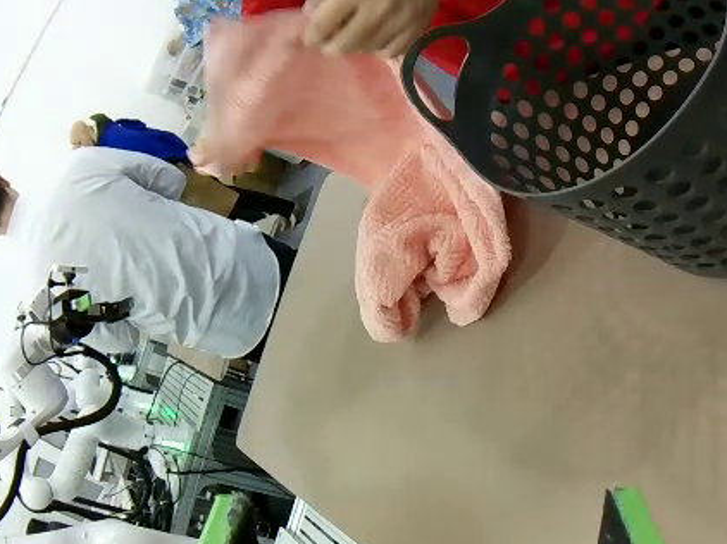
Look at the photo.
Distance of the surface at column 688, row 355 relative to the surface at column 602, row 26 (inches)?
10.7 inches
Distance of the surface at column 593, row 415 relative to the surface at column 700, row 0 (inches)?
13.8 inches
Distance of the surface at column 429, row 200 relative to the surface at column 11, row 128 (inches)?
142.8 inches
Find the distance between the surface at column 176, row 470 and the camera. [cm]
209.5 centimeters
